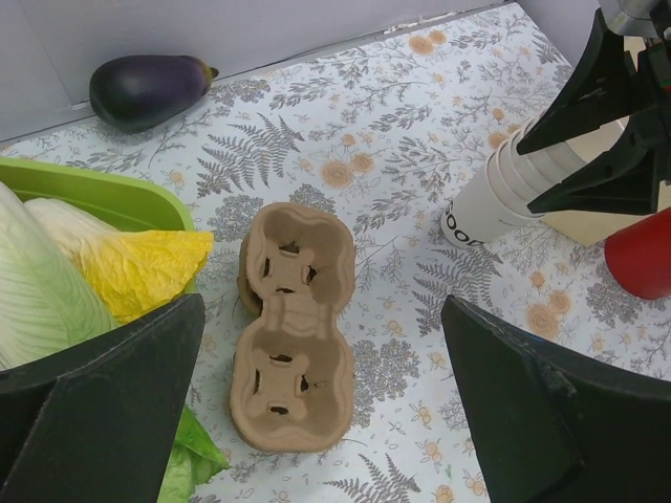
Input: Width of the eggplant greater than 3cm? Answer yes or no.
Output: yes
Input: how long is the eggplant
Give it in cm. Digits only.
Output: 12.3
